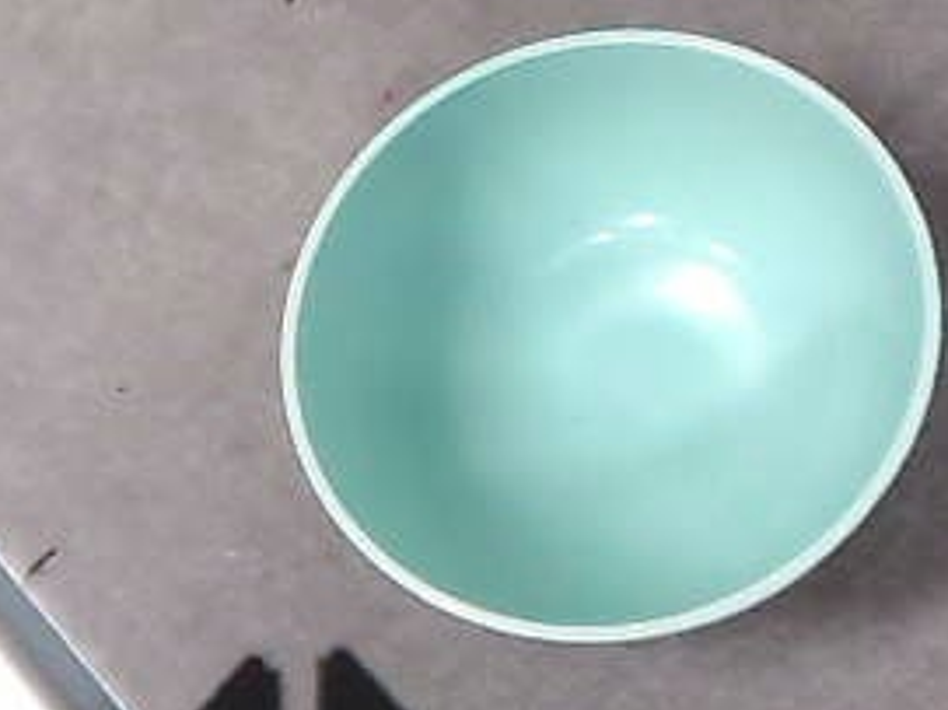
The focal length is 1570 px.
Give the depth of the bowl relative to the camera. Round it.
34 cm.
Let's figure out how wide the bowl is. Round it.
13 cm.
